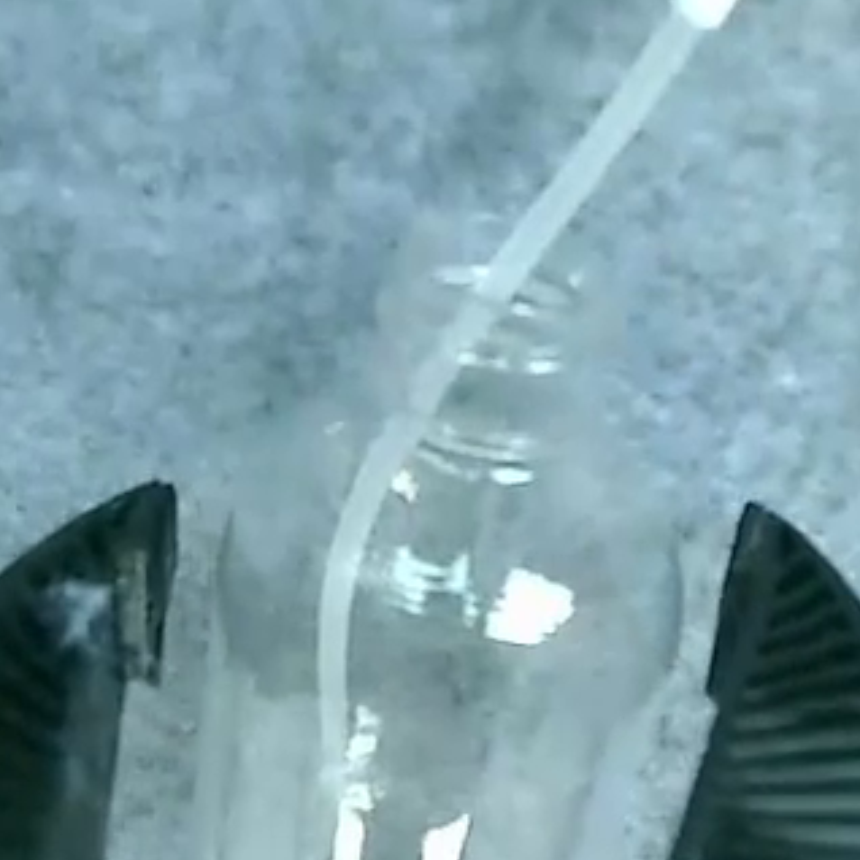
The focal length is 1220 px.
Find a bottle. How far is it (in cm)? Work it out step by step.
Position in the image: (542, 615)
Endpoints: (217, 573), (676, 602)
Size in the image = sqrt((676 - 217)^2 + (602 - 573)^2) = 460 px
Actual size ≈ 4.8 cm
Depth = focal length * actual size / size in the image = 1220 * 4.8 / 460 = 12.7 cm
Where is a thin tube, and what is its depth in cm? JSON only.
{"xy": [674, 39], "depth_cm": 10.5}
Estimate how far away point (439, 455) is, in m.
0.120
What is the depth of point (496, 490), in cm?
12.0
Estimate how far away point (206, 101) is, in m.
0.112
